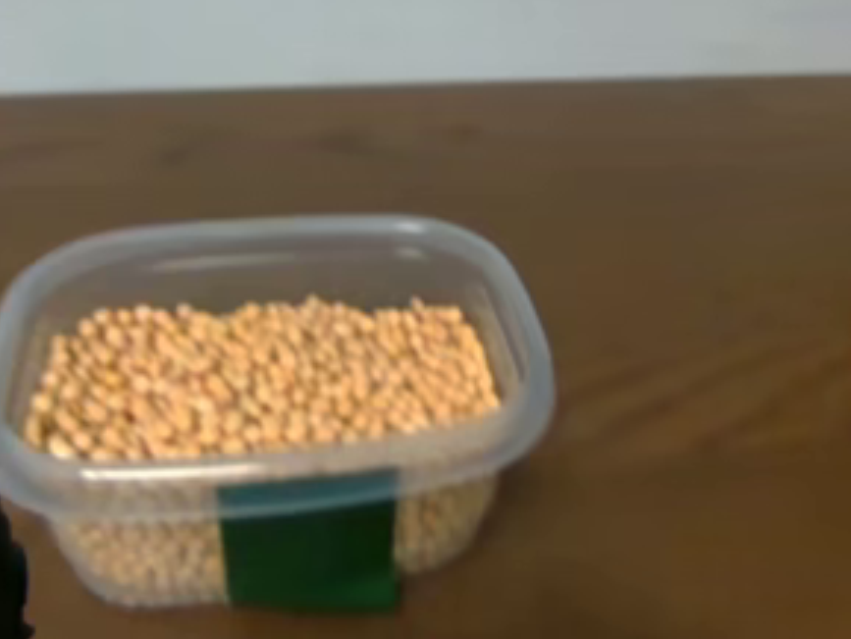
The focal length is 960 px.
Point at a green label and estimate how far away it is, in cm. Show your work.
Pixel: (310, 558)
Endpoints: (226, 553), (393, 540)
Apparent size = √((393 − 226)² + (553 − 540)²) = 168 px
True size ≈ 4.5 cm
Distance from the camera = focal length × true size / apparent size = 960 × 4.5 / 168 = 25.7 cm
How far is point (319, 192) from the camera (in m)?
0.495
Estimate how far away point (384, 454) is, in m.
0.241
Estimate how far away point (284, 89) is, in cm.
60.6
